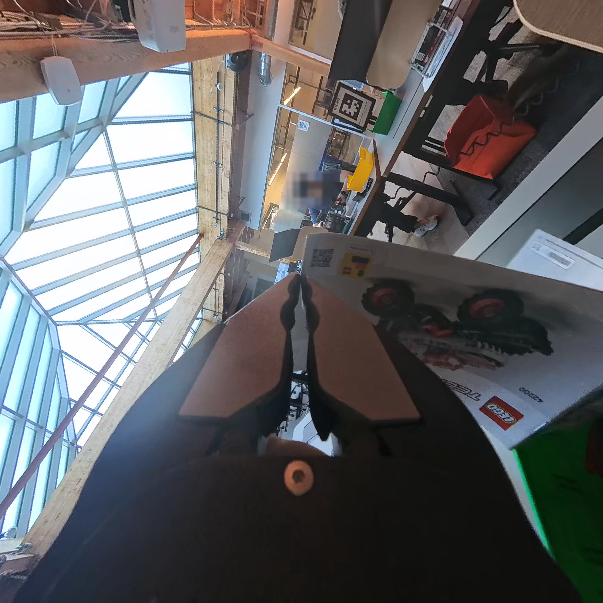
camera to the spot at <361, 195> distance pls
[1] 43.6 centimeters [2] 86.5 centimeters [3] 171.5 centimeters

3

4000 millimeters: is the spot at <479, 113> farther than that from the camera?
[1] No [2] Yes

1

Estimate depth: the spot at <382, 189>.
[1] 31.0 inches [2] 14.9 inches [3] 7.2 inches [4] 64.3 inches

4

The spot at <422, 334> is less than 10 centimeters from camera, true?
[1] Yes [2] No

2

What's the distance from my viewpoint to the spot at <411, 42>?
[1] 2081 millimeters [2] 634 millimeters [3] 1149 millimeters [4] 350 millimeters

3

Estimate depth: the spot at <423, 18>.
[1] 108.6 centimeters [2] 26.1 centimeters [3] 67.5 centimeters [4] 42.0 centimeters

1

